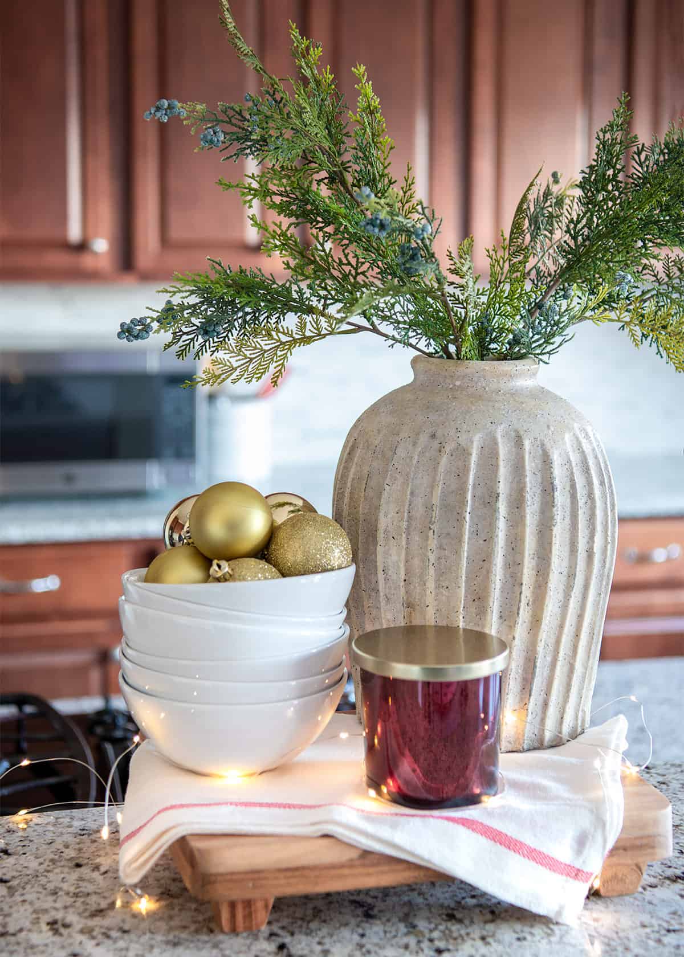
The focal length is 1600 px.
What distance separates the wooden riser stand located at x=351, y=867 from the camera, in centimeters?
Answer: It's 99.3 cm away.
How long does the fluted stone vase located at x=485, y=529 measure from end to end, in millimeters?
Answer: I make the fluted stone vase located at x=485, y=529 about 282 mm.
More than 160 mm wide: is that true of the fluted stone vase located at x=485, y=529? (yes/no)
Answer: yes
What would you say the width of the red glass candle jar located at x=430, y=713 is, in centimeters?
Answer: Roughly 8.7 cm.
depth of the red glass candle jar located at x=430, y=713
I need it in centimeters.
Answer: Depth: 100.9 cm.
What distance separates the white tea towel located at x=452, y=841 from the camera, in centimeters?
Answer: Roughly 99.6 cm.
